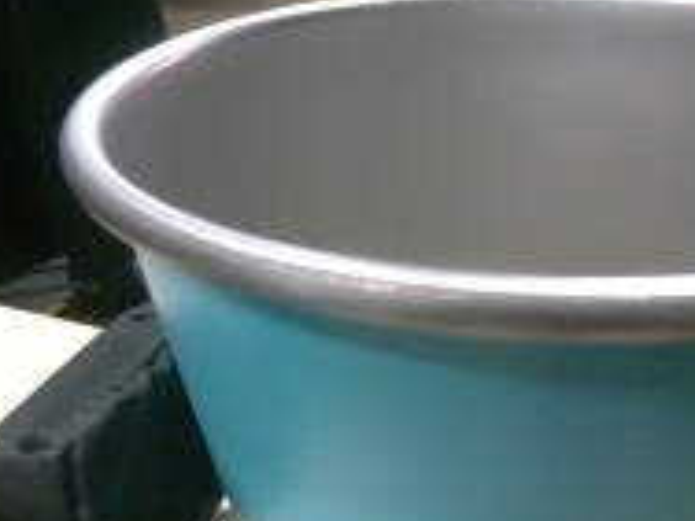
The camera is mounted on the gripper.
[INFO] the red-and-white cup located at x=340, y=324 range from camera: no red-and-white cup in view
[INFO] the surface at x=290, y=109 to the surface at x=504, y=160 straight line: 38 millimeters
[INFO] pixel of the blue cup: x=563, y=445
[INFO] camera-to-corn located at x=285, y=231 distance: no corn in this image
